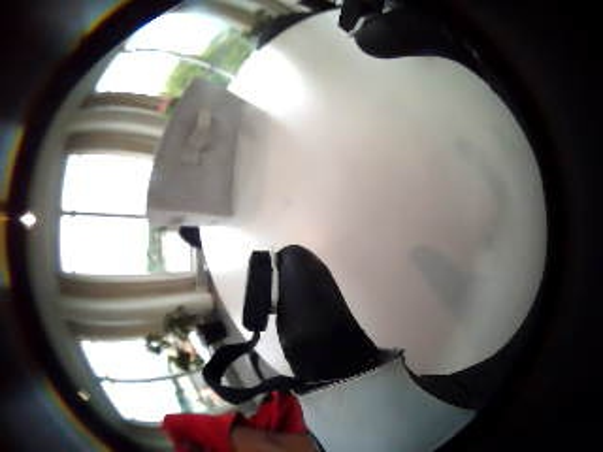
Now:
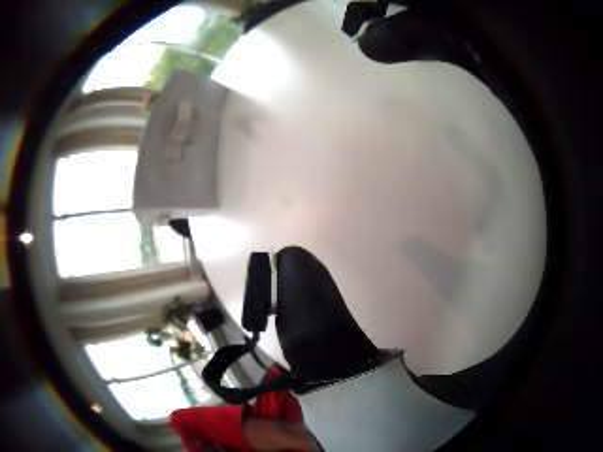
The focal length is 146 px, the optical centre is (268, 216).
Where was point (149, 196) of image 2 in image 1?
[164, 197]
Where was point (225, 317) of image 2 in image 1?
[228, 330]
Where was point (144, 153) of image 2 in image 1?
[160, 156]
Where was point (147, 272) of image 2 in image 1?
[152, 278]
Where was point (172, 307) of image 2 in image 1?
[174, 317]
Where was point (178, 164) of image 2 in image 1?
[194, 169]
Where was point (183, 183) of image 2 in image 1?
[199, 188]
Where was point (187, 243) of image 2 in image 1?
[195, 254]
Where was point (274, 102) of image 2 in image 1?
[293, 111]
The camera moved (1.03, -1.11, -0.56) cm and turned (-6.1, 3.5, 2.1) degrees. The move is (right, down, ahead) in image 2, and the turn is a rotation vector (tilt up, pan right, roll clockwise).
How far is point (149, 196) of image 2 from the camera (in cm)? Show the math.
In image 1: (164, 197)
Lens distortion: too large to triangulate
Depth by eye ≈ 17.9 cm
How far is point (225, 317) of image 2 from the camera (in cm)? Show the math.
In image 1: (228, 330)
Lens distortion: too large to triangulate
Depth by eye ≈ 172.9 cm
